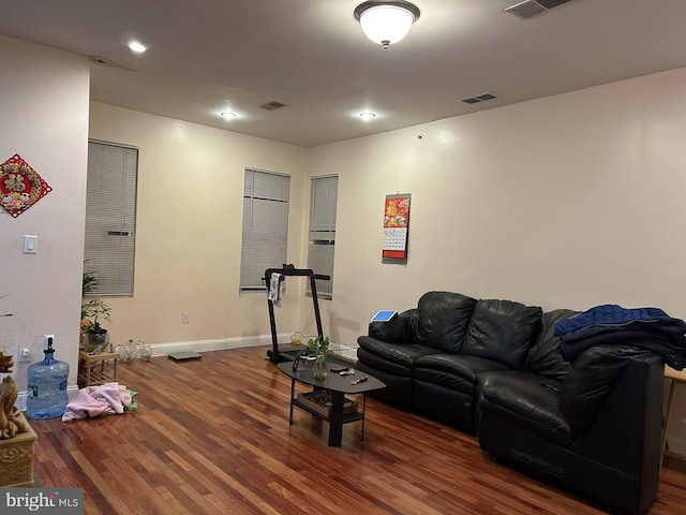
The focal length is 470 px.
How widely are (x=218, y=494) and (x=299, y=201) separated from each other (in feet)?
15.0

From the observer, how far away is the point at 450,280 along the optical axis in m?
4.76

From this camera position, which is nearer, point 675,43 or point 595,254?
point 675,43

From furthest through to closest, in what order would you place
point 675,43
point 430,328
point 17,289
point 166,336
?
point 166,336, point 430,328, point 17,289, point 675,43

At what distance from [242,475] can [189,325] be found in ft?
10.5

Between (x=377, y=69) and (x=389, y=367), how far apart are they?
7.94 feet

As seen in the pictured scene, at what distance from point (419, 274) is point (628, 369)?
2.74 m

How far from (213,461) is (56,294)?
1.86 m

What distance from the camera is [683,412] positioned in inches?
128

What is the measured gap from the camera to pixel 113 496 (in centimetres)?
239

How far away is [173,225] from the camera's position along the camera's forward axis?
214 inches

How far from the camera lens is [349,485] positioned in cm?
266

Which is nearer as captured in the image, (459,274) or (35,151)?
(35,151)

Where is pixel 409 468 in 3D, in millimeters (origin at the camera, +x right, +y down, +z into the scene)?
(413, 1299, 2928)

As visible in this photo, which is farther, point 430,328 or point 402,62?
point 430,328

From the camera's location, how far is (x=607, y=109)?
3.66 m

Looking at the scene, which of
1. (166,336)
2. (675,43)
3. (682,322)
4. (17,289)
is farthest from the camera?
(166,336)

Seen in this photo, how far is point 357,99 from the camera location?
430 cm

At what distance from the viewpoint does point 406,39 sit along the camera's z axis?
3029 millimetres

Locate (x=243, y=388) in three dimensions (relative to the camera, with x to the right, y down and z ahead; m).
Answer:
(-0.90, 1.19, 4.32)

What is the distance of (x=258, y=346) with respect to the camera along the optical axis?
6176 mm

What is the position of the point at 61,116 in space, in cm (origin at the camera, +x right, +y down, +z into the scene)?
(-212, -106, 358)

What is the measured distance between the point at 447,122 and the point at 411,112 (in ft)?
1.44
